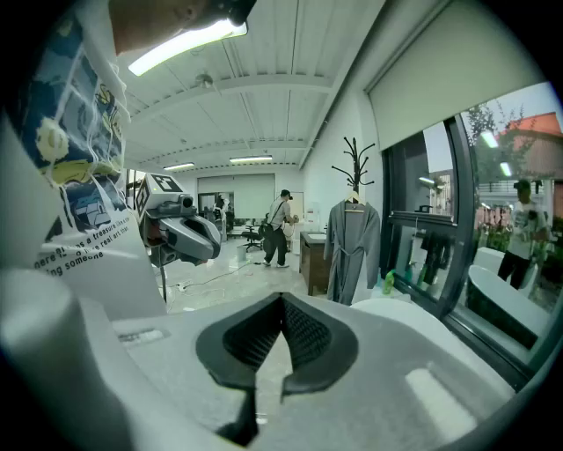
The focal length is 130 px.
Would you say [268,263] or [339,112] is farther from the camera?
[268,263]

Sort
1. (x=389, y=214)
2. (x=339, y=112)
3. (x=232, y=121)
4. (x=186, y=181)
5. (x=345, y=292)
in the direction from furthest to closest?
(x=186, y=181), (x=232, y=121), (x=339, y=112), (x=389, y=214), (x=345, y=292)

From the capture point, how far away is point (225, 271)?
7.284ft

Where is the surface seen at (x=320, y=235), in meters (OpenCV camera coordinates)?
(0.572, 0.157, 1.953)

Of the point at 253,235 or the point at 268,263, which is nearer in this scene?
the point at 268,263

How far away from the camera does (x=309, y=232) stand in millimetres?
2264

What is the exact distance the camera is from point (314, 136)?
2.488m

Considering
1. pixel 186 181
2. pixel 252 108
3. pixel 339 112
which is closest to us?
pixel 339 112

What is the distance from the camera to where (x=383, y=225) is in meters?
1.133

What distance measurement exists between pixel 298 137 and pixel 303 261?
9.665 feet

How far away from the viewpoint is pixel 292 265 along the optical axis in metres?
2.563

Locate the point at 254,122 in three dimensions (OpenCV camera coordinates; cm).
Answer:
(-57.3, -209.0, 228.8)

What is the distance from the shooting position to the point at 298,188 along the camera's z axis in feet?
15.192

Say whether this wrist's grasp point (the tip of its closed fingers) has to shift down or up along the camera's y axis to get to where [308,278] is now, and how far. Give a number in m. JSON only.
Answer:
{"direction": "down", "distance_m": 0.620}

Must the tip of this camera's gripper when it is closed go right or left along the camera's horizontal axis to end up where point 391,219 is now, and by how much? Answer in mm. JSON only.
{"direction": "right", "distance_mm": 1043}

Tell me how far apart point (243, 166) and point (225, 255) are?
3178mm

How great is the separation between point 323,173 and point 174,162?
4.629 meters

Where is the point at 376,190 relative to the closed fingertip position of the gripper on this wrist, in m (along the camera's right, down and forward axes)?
(0.932, -0.392, 1.017)

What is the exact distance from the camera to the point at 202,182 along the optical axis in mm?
4596

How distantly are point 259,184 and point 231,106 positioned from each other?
2.990 metres

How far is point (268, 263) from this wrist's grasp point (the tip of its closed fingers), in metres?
2.553

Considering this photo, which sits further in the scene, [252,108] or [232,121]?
[232,121]

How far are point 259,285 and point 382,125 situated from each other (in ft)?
8.196

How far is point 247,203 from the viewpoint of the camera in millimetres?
4719

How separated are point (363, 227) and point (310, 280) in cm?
98.1

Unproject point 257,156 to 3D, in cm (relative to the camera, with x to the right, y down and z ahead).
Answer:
(-68.5, -185.6, 330.8)

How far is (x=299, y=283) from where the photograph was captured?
75.83 inches
